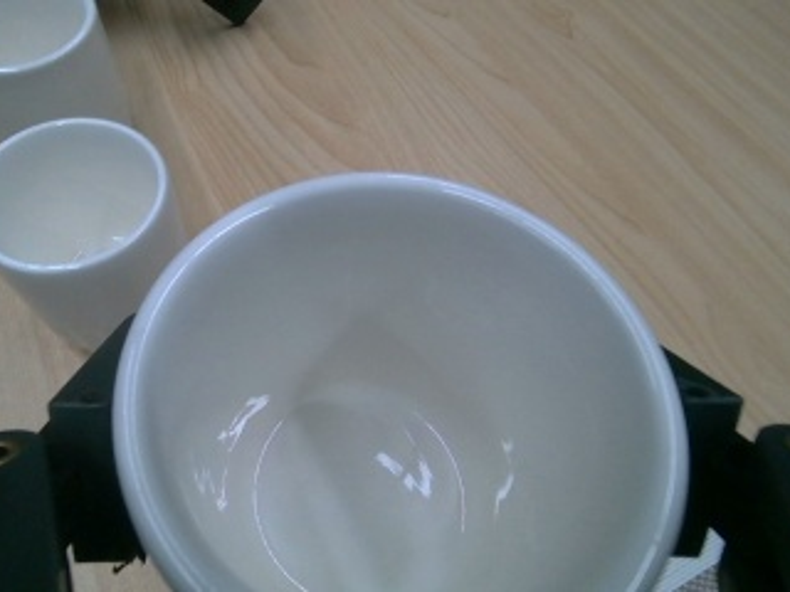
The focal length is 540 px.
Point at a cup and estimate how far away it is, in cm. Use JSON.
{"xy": [413, 307], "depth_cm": 9.3}
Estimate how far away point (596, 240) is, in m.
0.253
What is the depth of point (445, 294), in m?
0.090
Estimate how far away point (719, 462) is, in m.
0.068
